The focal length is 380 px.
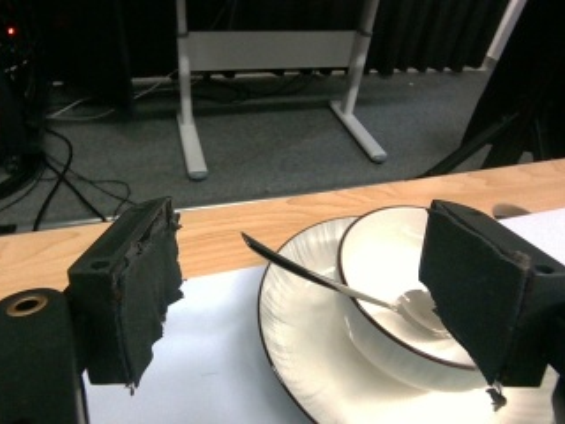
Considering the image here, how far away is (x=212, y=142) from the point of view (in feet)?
5.174

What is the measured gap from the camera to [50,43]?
1581mm

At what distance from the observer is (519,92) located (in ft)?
4.423

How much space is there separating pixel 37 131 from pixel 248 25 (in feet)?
3.037

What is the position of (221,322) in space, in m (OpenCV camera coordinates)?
(-0.042, 0.075, 0.260)

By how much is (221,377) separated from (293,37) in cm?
154.7

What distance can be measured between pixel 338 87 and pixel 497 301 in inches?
85.21

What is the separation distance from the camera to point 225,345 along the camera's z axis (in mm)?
248

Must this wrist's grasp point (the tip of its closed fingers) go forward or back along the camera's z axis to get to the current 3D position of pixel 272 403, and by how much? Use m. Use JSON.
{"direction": "forward", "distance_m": 0.110}

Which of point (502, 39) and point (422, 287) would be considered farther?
point (502, 39)

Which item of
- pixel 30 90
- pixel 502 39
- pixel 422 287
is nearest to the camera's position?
pixel 422 287

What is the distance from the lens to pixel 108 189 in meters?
1.291

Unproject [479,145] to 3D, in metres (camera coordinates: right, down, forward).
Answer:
(0.719, -0.243, 1.434)

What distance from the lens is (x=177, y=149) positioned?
4.974 feet

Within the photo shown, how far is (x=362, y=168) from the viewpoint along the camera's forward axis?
153.6 centimetres

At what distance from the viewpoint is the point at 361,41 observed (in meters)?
1.564

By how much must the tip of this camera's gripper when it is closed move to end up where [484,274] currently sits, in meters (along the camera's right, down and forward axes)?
(0.037, 0.005, -0.033)

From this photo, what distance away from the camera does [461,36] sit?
228.4cm

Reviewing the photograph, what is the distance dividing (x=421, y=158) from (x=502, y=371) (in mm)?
1676

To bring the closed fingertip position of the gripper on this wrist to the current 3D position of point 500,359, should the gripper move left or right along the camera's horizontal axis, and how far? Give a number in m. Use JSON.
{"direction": "right", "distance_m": 0.038}

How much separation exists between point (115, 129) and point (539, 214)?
5.118 ft

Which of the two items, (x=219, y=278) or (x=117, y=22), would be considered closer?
(x=219, y=278)

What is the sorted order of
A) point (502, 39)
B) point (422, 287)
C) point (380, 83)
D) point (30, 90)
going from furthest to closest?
point (502, 39) → point (380, 83) → point (30, 90) → point (422, 287)

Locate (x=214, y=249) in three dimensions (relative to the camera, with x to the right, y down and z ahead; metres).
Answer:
(-0.060, 0.033, 0.334)

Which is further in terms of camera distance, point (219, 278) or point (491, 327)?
point (219, 278)

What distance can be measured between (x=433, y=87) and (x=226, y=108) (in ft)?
4.048

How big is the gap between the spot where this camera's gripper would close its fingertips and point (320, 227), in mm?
183
